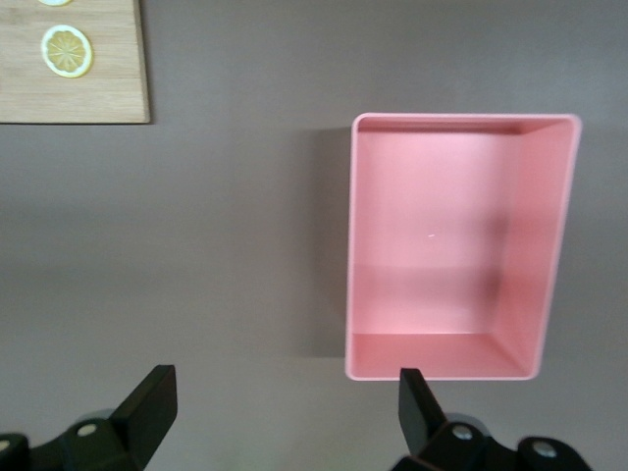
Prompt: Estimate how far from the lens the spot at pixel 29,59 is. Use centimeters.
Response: Around 46.2 cm.

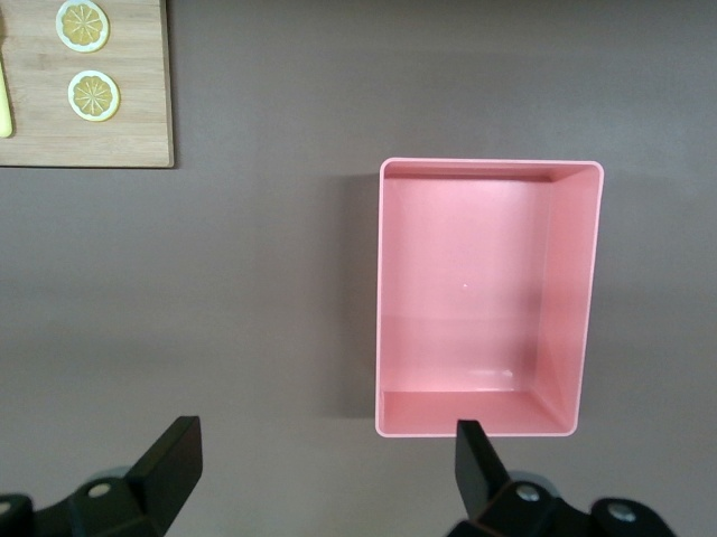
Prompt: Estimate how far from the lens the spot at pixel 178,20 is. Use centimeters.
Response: Around 52.0 cm.

